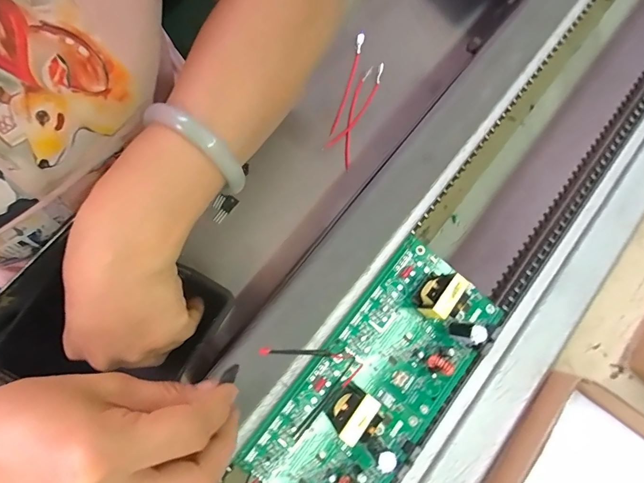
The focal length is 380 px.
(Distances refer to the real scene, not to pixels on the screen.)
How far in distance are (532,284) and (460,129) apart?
0.469 feet

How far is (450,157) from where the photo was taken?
0.323 m

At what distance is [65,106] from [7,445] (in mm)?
169

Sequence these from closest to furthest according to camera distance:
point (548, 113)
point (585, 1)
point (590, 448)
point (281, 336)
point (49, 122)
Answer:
point (49, 122) → point (281, 336) → point (590, 448) → point (585, 1) → point (548, 113)

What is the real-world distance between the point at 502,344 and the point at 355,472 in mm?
151

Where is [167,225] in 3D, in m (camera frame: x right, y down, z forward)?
(-0.087, -0.009, 0.207)

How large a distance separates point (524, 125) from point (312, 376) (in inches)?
15.73

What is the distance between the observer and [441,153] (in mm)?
322

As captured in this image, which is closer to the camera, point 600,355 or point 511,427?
point 511,427

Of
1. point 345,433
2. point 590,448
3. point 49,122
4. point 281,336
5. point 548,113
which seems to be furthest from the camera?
point 548,113

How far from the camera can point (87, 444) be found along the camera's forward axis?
154mm

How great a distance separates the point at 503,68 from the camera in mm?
343

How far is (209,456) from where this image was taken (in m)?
0.192

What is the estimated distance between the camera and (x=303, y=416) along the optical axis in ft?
0.919

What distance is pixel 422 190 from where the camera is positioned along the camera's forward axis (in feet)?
1.036

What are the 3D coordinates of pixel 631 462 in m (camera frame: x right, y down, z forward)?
(0.243, 0.174, 0.310)

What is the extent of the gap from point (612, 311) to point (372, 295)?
8.52 inches

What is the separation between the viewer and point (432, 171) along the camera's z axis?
320mm

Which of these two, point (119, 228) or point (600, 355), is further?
point (600, 355)

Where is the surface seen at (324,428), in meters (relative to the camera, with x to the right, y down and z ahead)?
(0.001, 0.140, 0.281)

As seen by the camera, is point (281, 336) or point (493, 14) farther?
point (493, 14)

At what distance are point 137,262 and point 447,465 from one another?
10.12 inches

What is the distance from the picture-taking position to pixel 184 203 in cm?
21.0
